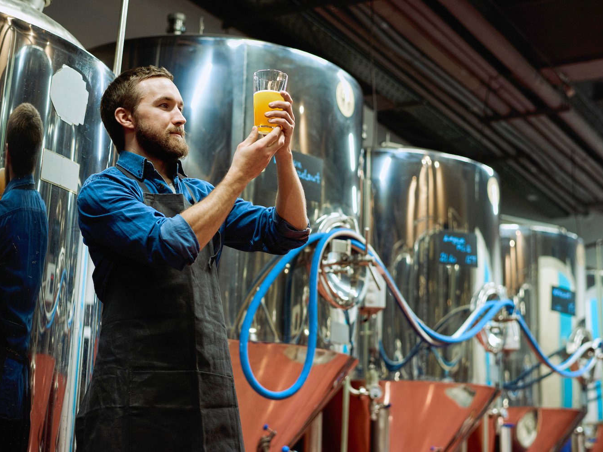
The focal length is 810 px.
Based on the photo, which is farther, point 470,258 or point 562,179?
point 562,179

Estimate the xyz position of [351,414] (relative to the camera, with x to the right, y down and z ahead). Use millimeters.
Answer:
(316, 1187, 5136)

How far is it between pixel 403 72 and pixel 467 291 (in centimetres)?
214

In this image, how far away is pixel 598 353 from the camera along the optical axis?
265 inches

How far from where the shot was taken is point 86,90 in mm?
2747

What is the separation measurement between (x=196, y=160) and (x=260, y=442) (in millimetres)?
1225

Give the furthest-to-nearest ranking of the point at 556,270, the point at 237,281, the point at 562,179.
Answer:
the point at 562,179
the point at 556,270
the point at 237,281

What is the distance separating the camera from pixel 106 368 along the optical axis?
1.88m

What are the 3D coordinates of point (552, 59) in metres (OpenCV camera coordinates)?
(2.06, -1.37, 6.69)

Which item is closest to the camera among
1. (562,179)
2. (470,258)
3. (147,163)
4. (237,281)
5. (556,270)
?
(147,163)

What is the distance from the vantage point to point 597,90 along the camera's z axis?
7.86 metres

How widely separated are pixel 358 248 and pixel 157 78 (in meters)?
1.78

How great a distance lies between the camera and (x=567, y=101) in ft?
23.1

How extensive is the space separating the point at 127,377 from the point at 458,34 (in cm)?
445

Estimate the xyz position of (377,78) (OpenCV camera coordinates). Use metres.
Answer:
(0.60, -1.16, 6.38)

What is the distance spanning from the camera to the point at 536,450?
21.1 feet

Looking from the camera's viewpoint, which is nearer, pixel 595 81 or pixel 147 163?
pixel 147 163

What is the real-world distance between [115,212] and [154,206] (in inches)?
6.1

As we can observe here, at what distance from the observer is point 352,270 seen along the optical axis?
3756 mm

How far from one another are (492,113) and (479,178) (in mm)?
2354

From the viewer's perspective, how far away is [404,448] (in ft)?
15.5

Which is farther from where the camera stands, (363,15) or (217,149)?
(363,15)

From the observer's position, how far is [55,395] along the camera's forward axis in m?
2.54
